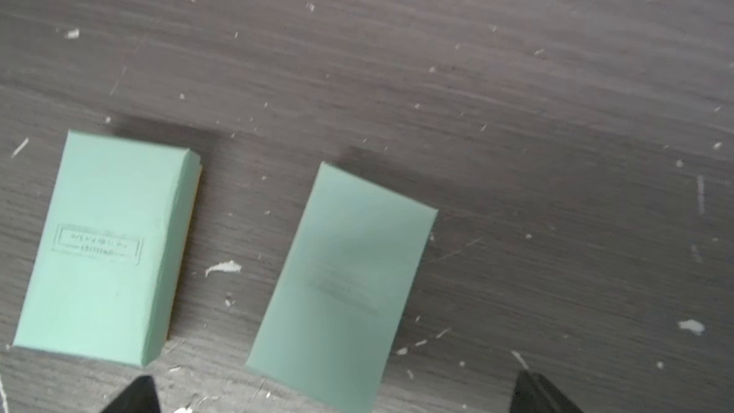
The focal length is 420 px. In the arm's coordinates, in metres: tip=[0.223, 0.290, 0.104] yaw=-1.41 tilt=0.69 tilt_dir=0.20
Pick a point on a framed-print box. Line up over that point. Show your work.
Framed-print box: at (105, 246)
Where the gripper would land: (357, 342)
Offset right in the image ~ -0.098 m
Offset up in the image ~ 0.032 m
Image right, in the arm's axes = (cos(yaw), sin(yaw)) = (cos(-1.41), sin(-1.41)) = (0.160, -0.987)
Image up, in the arm's axes = (-sin(yaw), cos(yaw)) = (0.987, 0.160)
Move = offset right * image right + offset up * image up = -0.098 * (0.160, -0.987) + 0.032 * (0.987, 0.160) = (0.016, 0.102) m
Goal = tip + move = (0.223, 0.290) + (0.016, 0.102) = (0.239, 0.392) m
Length of the move = sqrt(0.016**2 + 0.102**2) = 0.103 m
Lined up before the move (within 0.02 m)? 0.103 >= 0.02, so no
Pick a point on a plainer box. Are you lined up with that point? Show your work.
Plainer box: at (343, 282)
Where the gripper would land: (357, 342)
Offset right in the image ~ -0.005 m
Offset up in the image ~ 0.020 m
Image right, in the arm's axes = (cos(yaw), sin(yaw)) = (cos(-1.41), sin(-1.41)) = (0.160, -0.987)
Image up, in the arm's axes = (-sin(yaw), cos(yaw)) = (0.987, 0.160)
Move = offset right * image right + offset up * image up = -0.005 * (0.160, -0.987) + 0.020 * (0.987, 0.160) = (0.019, 0.008) m
Goal = tip + move = (0.223, 0.290) + (0.019, 0.008) = (0.242, 0.298) m
Length of the move = sqrt(0.019**2 + 0.008**2) = 0.021 m
Lined up (within 0.02 m)? 0.021 >= 0.02, so no
